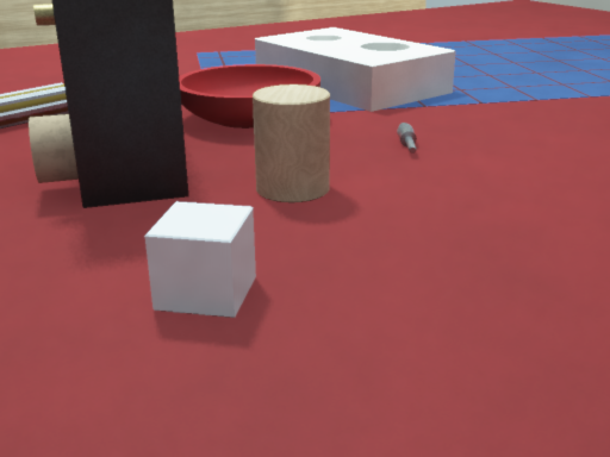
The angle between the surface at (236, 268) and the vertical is 1°.
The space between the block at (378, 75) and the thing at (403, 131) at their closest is 5.0 centimetres.
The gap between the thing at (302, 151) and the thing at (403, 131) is 5.6 centimetres.
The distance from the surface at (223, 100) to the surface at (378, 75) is 10.8 centimetres.
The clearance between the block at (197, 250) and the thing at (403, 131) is 14.7 centimetres.
